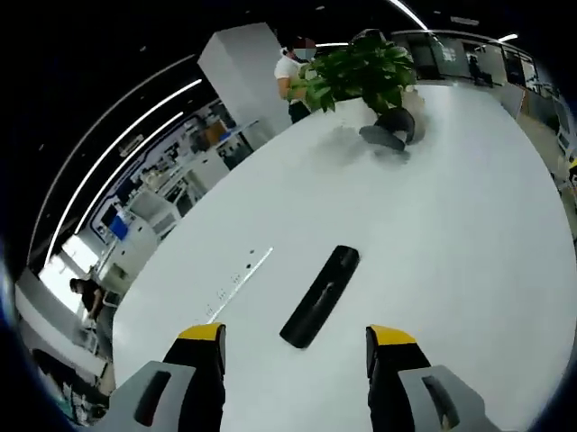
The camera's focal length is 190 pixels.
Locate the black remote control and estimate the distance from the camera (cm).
<320, 296>, 23cm
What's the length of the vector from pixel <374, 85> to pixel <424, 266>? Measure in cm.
42
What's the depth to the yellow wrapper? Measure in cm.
no yellow wrapper in view
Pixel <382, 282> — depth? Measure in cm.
22
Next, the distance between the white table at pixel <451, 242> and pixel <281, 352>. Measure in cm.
27
